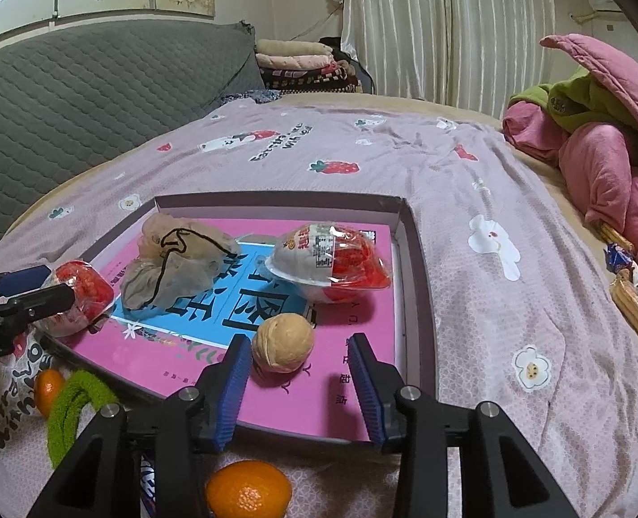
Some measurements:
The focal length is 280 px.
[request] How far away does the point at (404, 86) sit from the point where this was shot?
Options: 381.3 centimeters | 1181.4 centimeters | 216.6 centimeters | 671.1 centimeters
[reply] 216.6 centimeters
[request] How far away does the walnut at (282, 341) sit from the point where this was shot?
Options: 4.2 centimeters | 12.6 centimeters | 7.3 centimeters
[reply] 12.6 centimeters
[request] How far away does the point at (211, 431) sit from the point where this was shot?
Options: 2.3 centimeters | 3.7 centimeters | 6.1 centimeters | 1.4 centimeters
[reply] 6.1 centimeters
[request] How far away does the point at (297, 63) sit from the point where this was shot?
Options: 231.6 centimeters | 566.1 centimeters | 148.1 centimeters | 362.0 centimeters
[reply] 148.1 centimeters
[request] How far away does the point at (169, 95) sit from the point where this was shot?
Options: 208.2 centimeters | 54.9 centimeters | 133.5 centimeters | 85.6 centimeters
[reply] 85.6 centimeters
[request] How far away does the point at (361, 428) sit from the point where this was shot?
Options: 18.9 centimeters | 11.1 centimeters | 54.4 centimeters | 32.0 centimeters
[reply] 11.1 centimeters
